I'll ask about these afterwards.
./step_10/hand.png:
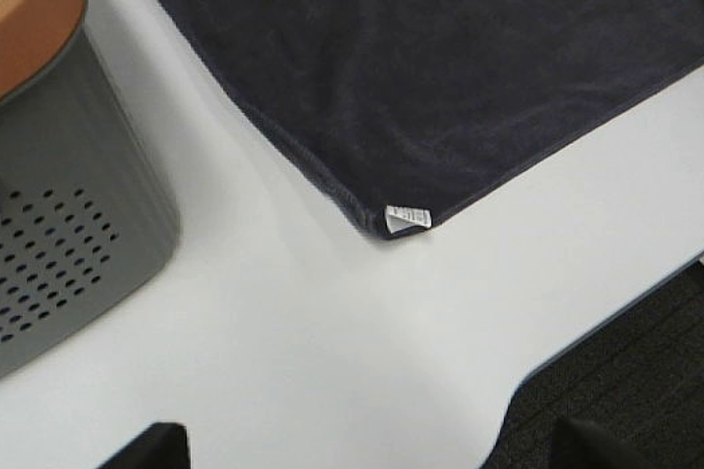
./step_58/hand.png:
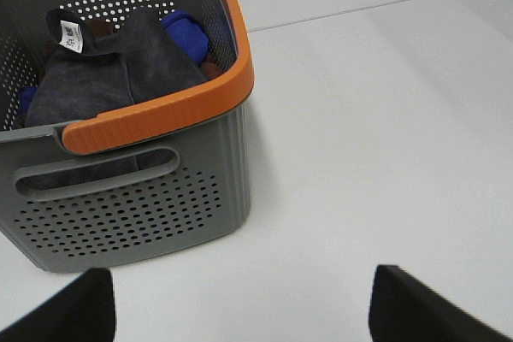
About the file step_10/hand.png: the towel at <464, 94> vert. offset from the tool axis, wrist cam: 39 mm up.
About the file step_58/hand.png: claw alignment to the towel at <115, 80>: 139 mm left, 12 mm up.
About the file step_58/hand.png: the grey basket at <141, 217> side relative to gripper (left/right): Left.
